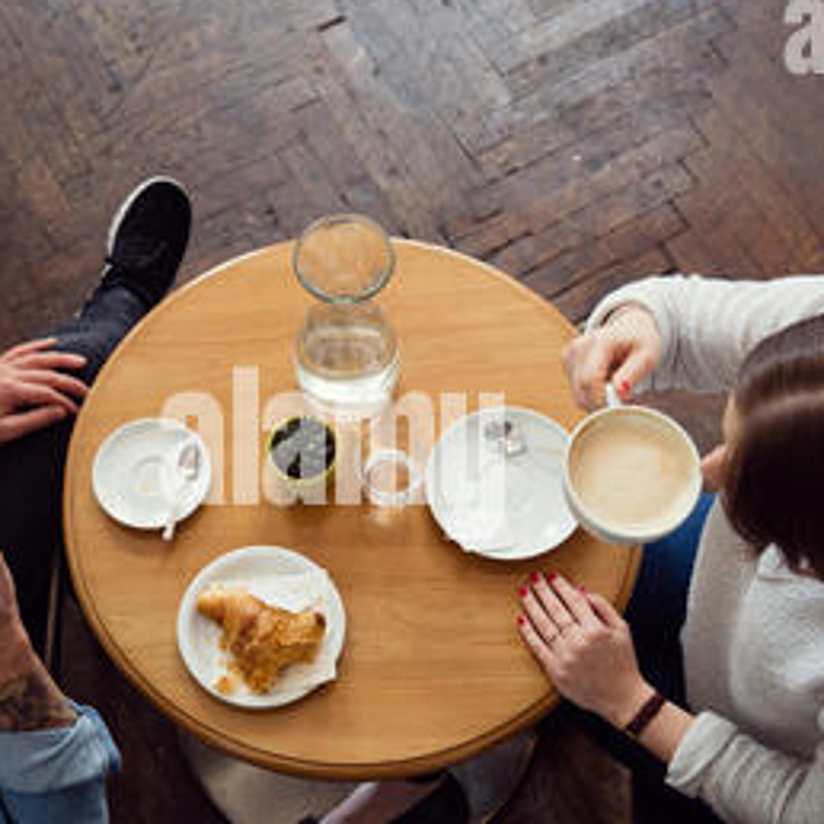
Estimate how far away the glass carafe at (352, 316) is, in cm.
167.8
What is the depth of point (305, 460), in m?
1.590
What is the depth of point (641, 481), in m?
1.354
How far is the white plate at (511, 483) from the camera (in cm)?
162.6
